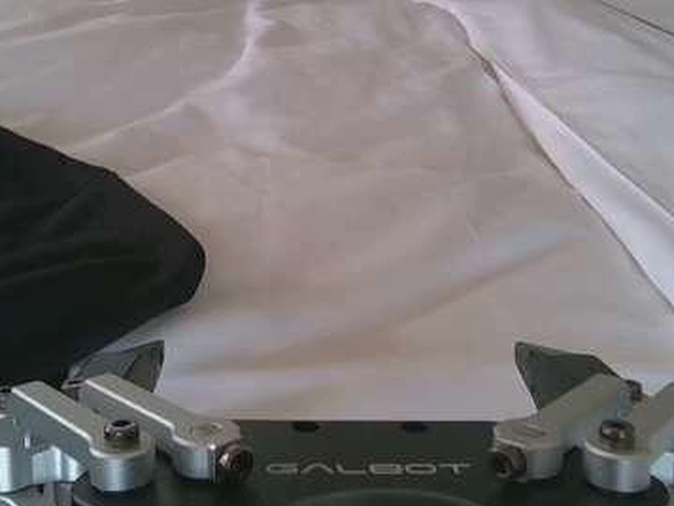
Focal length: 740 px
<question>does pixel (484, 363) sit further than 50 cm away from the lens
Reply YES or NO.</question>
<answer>NO</answer>
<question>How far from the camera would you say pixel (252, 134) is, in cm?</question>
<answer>about 45.6 cm</answer>
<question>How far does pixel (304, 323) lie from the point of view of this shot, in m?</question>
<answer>about 0.289 m</answer>
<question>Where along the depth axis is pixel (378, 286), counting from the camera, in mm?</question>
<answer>about 316 mm</answer>
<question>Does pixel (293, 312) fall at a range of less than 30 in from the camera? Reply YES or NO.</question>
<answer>YES</answer>
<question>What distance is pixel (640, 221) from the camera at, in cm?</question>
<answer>about 38.1 cm</answer>
